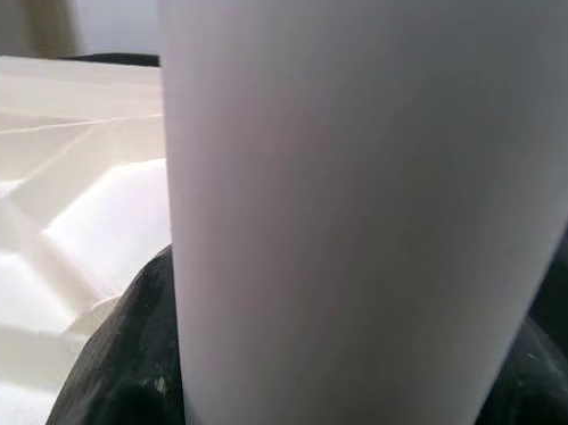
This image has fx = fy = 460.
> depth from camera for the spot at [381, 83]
0.046 m
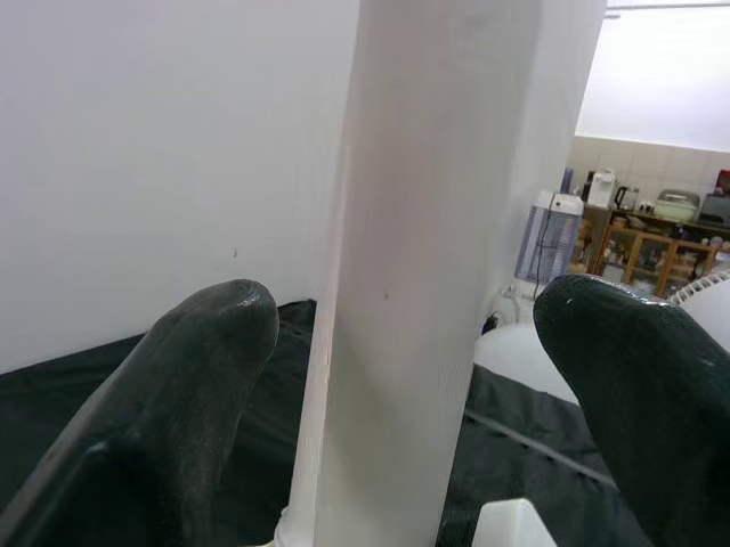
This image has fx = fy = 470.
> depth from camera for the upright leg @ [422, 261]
0.099 m
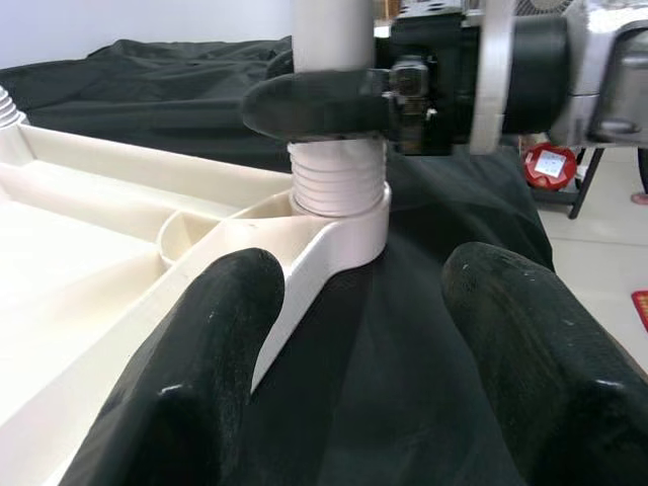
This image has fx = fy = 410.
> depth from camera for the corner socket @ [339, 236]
0.227 m
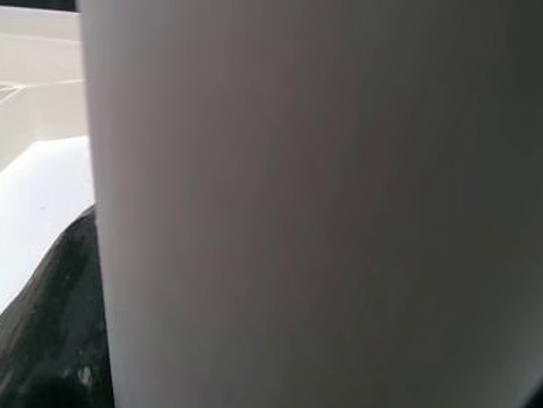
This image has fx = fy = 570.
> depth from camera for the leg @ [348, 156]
0.048 m
